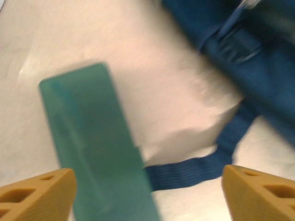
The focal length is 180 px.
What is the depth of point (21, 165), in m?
0.18
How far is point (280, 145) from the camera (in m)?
0.19
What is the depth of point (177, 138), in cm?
19.0
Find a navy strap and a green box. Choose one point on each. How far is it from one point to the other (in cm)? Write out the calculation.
Navy strap: at (193, 170), depth ≈ 17.2 cm
Green box: at (92, 148), depth ≈ 16.1 cm
Gap in the image plane ≈ 9.7 cm
Depth gap = 17.2 − 16.1 = 1.1 cm
Total distance = √(gap in the image plane² + depth gap²) = √(9.7² + 1.1²) = 9.8 cm
